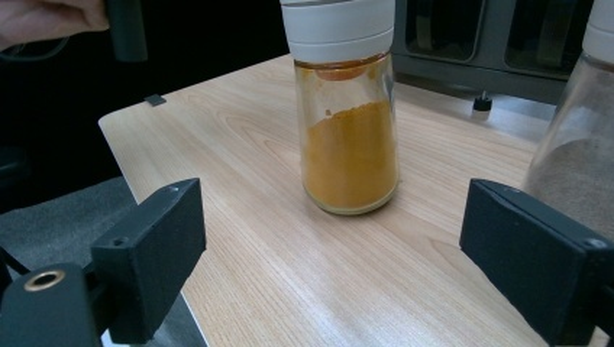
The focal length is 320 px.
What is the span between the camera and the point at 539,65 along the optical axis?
0.787 ft

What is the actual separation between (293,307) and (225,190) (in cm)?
11.7

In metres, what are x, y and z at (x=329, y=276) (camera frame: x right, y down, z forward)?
(0.013, 0.055, 0.169)

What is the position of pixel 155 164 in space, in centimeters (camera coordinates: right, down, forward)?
(-14.3, -1.0, 29.9)

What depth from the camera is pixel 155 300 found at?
0.07m

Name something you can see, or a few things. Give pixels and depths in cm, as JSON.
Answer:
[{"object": "grey-brown jar", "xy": [578, 145], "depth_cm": 12.2}, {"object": "orange jar", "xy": [348, 130], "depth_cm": 17.4}]

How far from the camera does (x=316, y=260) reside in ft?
0.58

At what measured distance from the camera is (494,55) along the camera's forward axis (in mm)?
263

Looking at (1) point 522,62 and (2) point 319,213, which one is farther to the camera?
(1) point 522,62

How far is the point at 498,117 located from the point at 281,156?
19.5 cm

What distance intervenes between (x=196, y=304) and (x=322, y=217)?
0.09 meters

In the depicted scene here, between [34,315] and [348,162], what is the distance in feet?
0.50

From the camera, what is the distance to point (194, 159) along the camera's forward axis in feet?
0.97

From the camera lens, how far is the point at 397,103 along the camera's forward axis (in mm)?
335

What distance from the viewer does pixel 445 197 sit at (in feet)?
0.67

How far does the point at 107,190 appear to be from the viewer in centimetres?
131.5

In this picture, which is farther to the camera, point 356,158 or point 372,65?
point 356,158

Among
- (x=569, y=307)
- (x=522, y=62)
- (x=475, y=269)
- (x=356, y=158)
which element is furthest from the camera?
(x=522, y=62)
